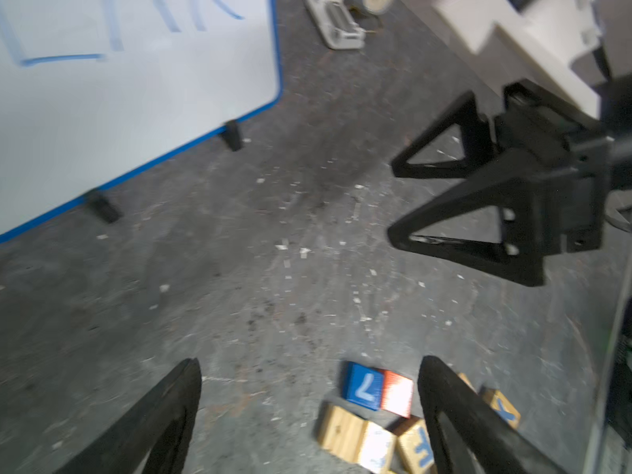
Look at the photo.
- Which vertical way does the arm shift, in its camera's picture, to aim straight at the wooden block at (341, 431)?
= down
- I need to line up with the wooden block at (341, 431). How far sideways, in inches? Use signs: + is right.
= 1.0
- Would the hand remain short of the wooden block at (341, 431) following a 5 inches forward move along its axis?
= nope
